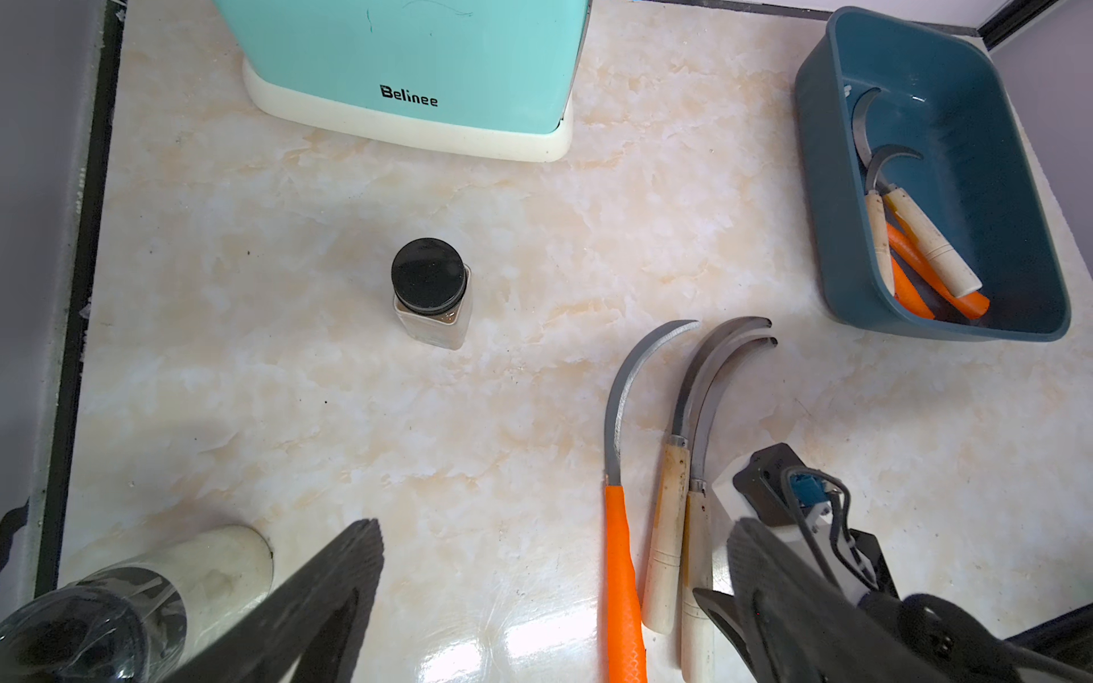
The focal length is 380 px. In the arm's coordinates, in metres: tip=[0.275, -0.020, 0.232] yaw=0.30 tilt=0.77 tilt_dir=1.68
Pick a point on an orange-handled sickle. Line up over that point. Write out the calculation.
Orange-handled sickle: at (618, 531)
Where the gripper would land: (500, 476)
Offset right in the picture ~ 0.093 m
Offset up in the picture ~ -0.039 m
Picture right, in the arm's axes = (cos(yaw), sin(yaw)) = (cos(0.30), sin(0.30)) = (0.955, 0.296)
Picture up, in the arm's axes = (-sin(yaw), cos(yaw)) = (-0.296, 0.955)
Move = offset right * picture right + offset up * picture up = 0.093 * (0.955, 0.296) + (-0.039) * (-0.296, 0.955) = (0.100, -0.010) m
Goal = tip + move = (0.275, -0.020) + (0.100, -0.010) = (0.375, -0.030) m
Distance to move = sqrt(0.100**2 + (-0.010)**2) = 0.100 m
Lined up to begin with (within 0.02 m)? 0.100 >= 0.02, so no
